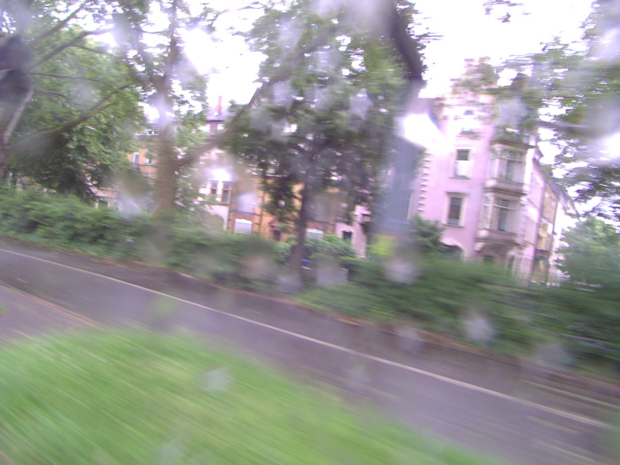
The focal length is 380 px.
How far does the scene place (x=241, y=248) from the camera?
807 centimetres

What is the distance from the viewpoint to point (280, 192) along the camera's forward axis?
2336 centimetres

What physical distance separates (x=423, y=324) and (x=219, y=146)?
23.6 ft

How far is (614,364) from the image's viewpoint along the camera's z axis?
499cm

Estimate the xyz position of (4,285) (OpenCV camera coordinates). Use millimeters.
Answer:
(-4857, 806, 5897)

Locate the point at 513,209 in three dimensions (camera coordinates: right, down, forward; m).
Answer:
(15.03, -1.62, 28.90)

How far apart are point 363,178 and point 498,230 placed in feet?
42.2

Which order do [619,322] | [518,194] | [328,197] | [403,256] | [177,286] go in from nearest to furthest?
1. [619,322]
2. [403,256]
3. [177,286]
4. [328,197]
5. [518,194]

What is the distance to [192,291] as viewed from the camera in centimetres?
798

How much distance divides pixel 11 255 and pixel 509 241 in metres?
29.6

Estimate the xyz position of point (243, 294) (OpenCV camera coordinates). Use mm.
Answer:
(-1369, 1219, 7727)

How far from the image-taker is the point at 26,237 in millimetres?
12214

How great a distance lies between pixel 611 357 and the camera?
16.9 ft

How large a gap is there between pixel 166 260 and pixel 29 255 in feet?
11.1

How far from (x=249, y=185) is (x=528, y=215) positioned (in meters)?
26.7

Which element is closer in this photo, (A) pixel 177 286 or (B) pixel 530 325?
(B) pixel 530 325

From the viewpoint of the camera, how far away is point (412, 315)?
6.24 m

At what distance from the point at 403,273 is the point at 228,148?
14.2 meters

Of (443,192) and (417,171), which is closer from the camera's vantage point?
(417,171)

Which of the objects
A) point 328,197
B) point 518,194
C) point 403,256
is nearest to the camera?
point 403,256

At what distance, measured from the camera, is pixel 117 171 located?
3144cm

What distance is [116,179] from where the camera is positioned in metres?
32.2

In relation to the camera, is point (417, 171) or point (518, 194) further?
point (518, 194)
